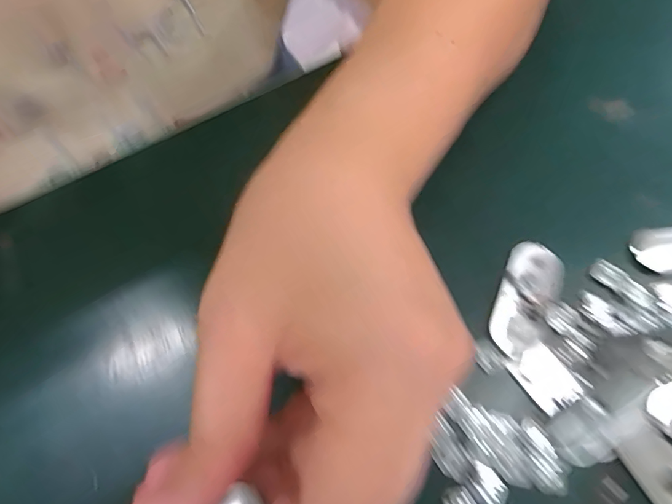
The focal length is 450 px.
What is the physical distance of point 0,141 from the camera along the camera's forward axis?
21.8 cm

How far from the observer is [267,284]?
0.11 m

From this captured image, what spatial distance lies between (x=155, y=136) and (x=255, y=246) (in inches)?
6.64

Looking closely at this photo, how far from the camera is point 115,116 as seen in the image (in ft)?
0.76

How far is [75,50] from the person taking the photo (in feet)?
0.65

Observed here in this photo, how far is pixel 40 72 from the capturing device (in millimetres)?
201

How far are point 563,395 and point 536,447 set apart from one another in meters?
0.02

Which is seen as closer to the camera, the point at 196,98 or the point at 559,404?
the point at 559,404

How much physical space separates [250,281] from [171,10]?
0.15 m

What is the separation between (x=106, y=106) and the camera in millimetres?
225

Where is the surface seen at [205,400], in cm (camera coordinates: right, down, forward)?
(-3.2, 3.7, 11.6)

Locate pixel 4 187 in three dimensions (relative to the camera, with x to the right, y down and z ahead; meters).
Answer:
(-0.160, -0.031, 0.234)

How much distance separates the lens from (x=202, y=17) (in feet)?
0.68

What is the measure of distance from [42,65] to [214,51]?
0.229 feet

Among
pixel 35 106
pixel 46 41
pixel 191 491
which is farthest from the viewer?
pixel 35 106

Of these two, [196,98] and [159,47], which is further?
[196,98]

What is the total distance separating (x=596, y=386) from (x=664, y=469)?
0.115 feet

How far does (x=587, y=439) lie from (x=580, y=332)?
0.04 metres

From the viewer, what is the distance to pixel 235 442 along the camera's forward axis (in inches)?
4.40

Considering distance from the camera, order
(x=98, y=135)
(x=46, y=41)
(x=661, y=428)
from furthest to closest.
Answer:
(x=98, y=135) → (x=46, y=41) → (x=661, y=428)

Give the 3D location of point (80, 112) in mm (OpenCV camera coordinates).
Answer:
(-120, -66, 225)

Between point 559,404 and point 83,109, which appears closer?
point 559,404

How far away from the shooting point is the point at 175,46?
20.7 cm
